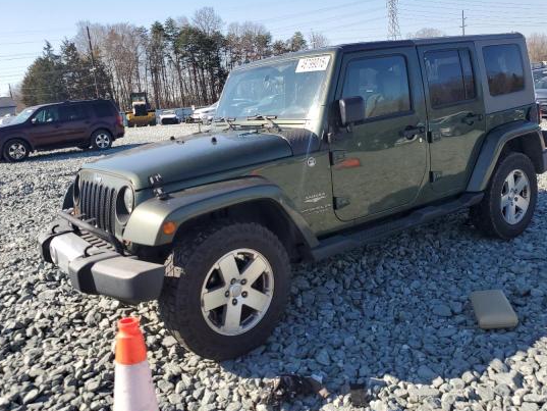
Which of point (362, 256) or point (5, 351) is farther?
point (362, 256)

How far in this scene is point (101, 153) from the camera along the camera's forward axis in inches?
657

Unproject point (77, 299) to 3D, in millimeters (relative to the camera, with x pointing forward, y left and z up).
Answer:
(4256, 1700, -814)

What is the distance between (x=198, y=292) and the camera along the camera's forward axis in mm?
2966

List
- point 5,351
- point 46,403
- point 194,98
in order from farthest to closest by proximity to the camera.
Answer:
1. point 194,98
2. point 5,351
3. point 46,403

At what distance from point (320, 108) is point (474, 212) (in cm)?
223

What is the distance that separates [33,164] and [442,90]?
45.4 feet

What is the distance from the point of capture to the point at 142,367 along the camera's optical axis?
6.67ft

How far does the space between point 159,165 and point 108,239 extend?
1.97 ft

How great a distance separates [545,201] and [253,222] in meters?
4.69

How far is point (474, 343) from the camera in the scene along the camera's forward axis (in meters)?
3.23

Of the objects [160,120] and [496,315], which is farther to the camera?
[160,120]

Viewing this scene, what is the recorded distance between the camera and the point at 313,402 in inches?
109

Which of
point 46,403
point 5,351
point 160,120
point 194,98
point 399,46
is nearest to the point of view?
point 46,403

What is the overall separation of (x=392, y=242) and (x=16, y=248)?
448cm

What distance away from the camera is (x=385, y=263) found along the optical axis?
4503 mm

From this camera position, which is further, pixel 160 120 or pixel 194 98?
pixel 194 98

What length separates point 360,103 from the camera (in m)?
3.59

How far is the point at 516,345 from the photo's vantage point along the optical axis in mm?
3148

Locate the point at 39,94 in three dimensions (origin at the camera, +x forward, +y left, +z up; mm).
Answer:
(62695, 30176, 14310)

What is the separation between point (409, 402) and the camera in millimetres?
2710

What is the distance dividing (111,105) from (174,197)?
16223 millimetres

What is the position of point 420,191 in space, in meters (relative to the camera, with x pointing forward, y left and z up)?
(4.40, -1.33, 0.13)
